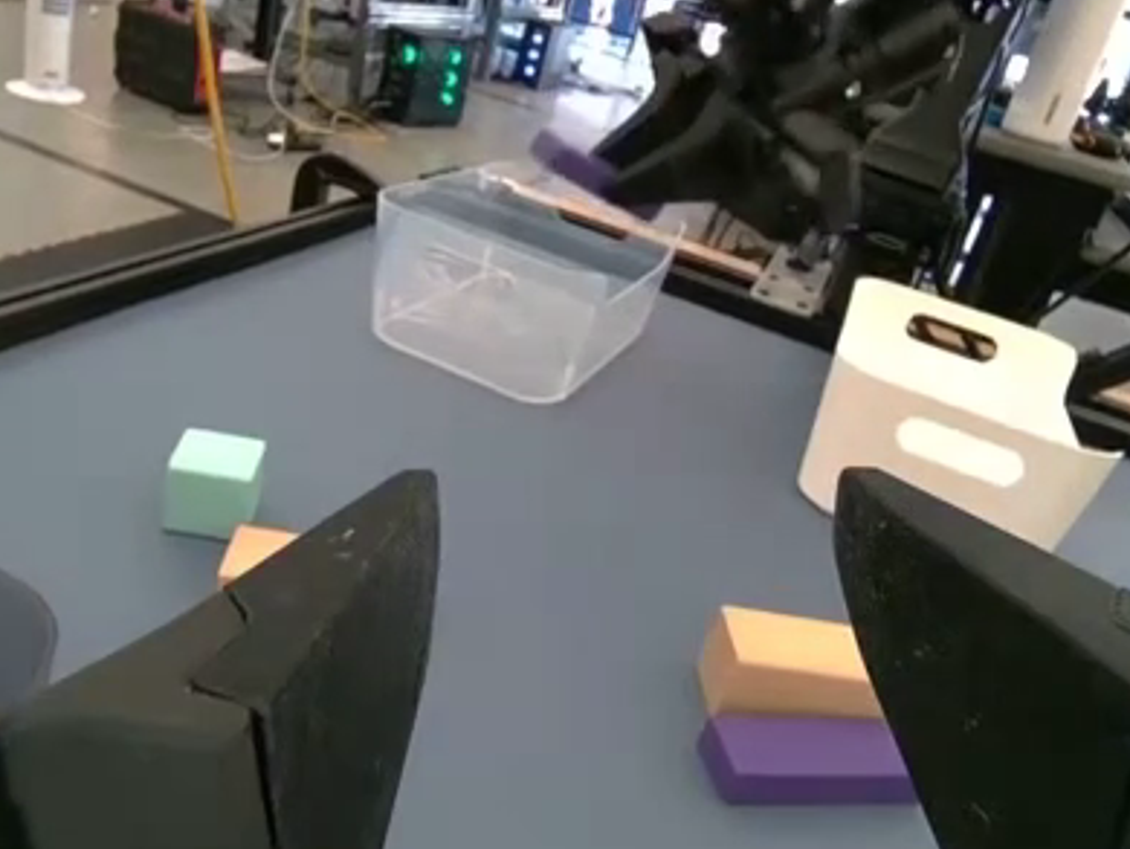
I'd like to know the width of the teal cube. Use a full sentence. Answer: The real width of the teal cube is roughly 0.034m.
Depth reading at the teal cube? Use a full sentence. Answer: The depth at the teal cube is 0.343m.
